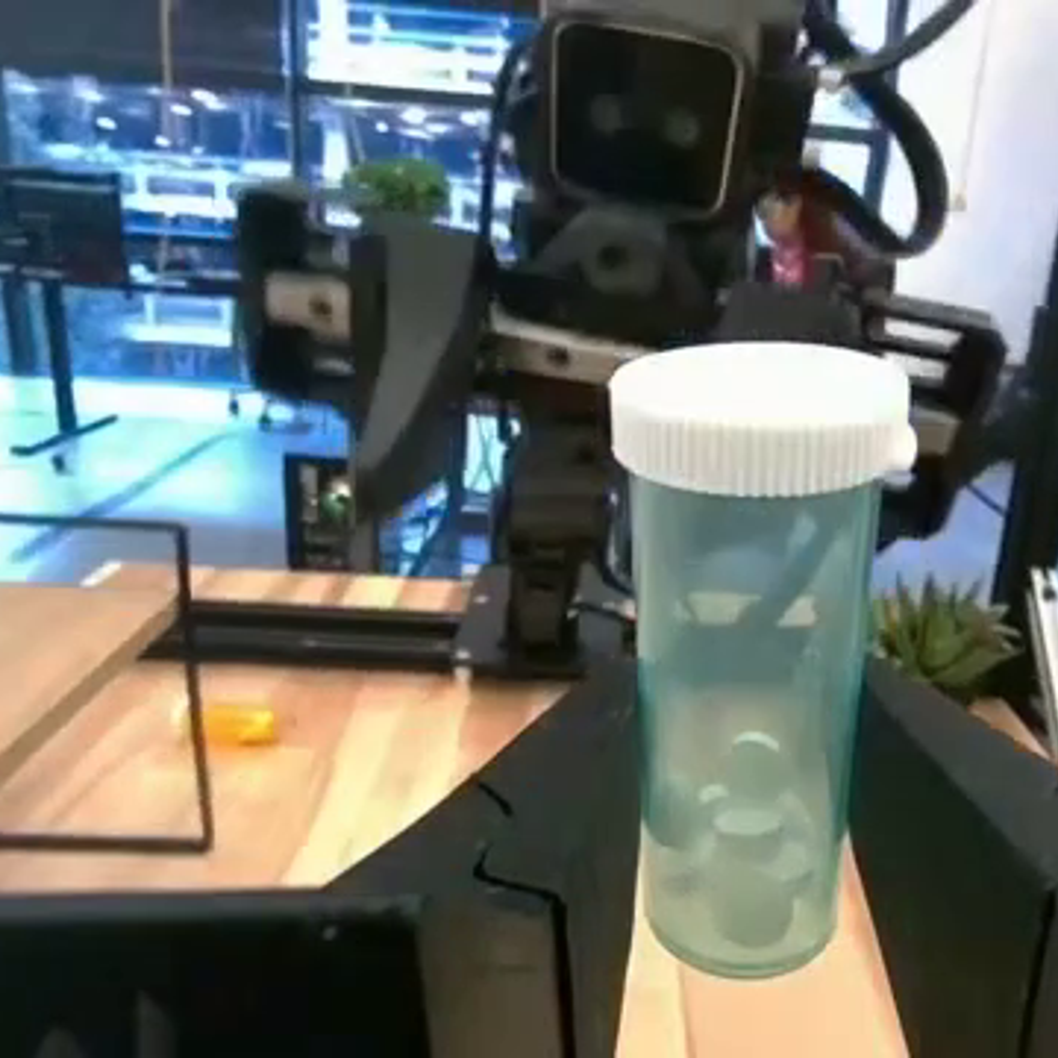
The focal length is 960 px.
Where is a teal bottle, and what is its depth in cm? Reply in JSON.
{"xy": [747, 692], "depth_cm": 9.2}
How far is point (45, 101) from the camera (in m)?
3.60
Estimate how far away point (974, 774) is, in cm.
7.5
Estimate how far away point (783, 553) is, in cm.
8.6
